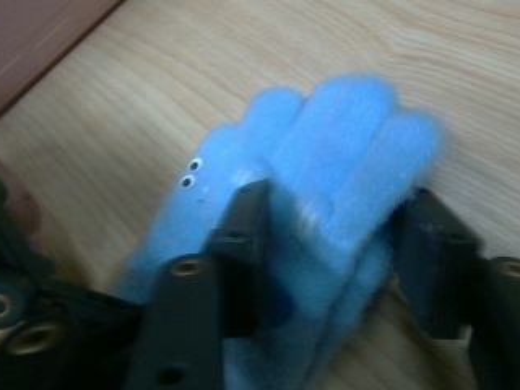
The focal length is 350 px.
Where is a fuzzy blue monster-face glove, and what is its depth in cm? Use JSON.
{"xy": [340, 148], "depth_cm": 8.8}
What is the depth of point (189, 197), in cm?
10.1
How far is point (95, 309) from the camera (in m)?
0.075
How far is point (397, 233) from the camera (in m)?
0.086
